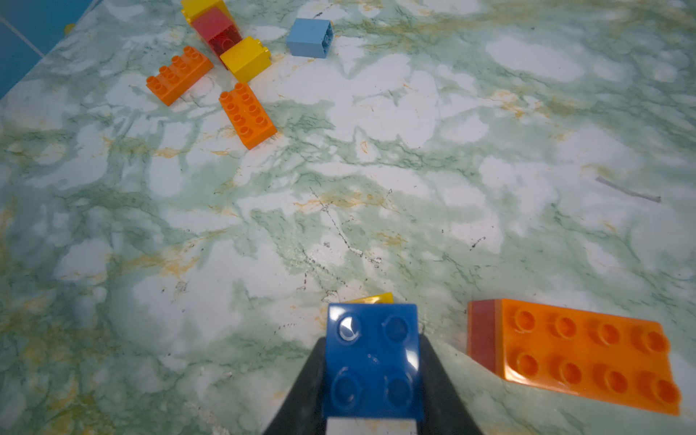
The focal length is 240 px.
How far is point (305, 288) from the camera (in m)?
0.18
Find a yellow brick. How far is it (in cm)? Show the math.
Position in the image: (245, 59)
Edge pixels: (230, 71), (263, 46)
Apparent size = √((263 - 230)² + (71 - 46)²) = 41 px
Physical size ≈ 4.2 cm
Depth = focal length · physical size / apparent size = 240 · 4.2 / 41 = 24.6 cm
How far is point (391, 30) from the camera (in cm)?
26.5
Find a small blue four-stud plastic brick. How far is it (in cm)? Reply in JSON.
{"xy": [310, 37], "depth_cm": 25.0}
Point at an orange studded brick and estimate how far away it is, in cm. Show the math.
Position in the image: (177, 76)
Edge pixels: (155, 94), (201, 53)
Apparent size = √((201 - 155)² + (94 - 53)²) = 62 px
Physical size ≈ 6.2 cm
Depth = focal length · physical size / apparent size = 240 · 6.2 / 62 = 24.0 cm
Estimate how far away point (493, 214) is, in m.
0.19
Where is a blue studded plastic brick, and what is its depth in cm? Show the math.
Position in the image: (373, 354)
Edge pixels: (325, 359), (419, 362)
Apparent size = √((419 - 325)² + (362 - 359)²) = 94 px
Physical size ≈ 3.1 cm
Depth = focal length · physical size / apparent size = 240 · 3.1 / 94 = 7.9 cm
